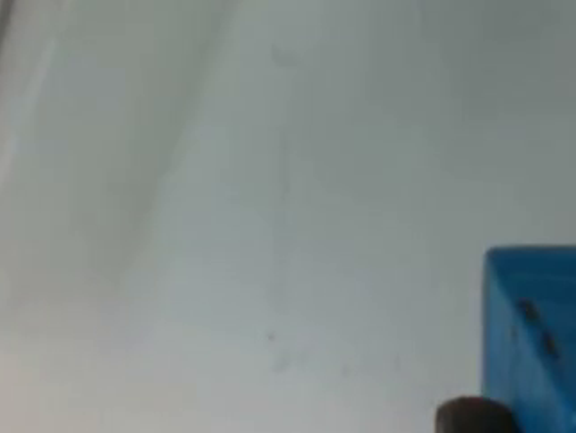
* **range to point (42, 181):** 28.5 cm.
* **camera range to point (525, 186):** 28.1 cm.
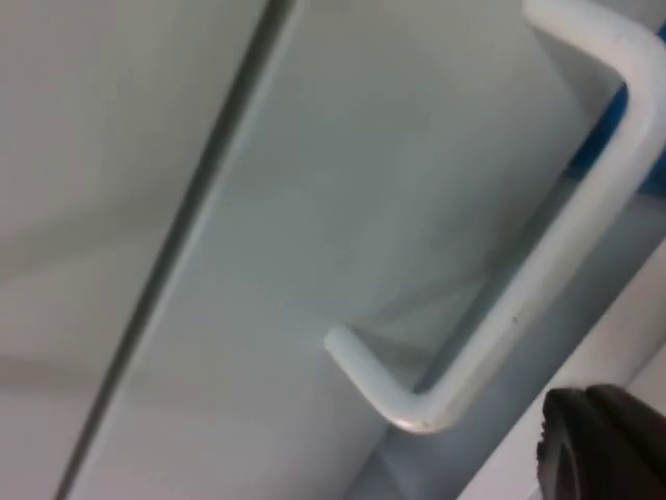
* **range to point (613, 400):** 11.3 cm.
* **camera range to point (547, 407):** 11.6 cm.
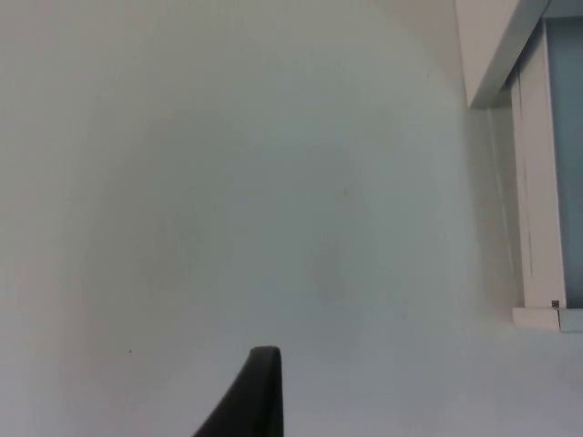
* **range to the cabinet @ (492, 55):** 33.0 cm.
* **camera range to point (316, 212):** 38.1 cm.
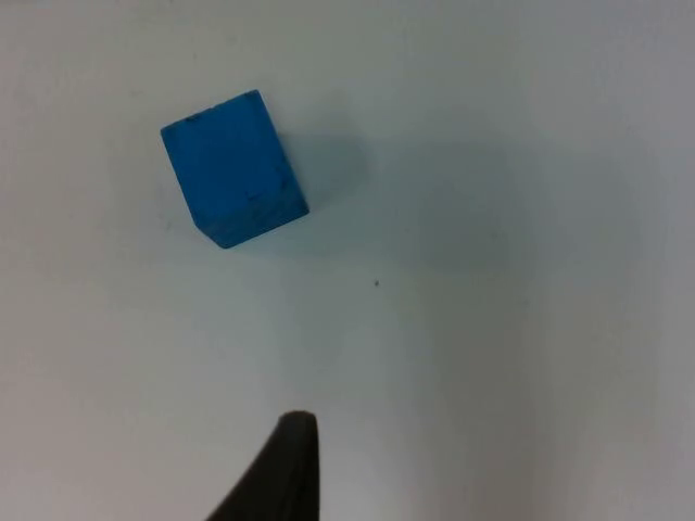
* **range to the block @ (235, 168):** 29.5 cm.
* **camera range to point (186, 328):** 33.4 cm.
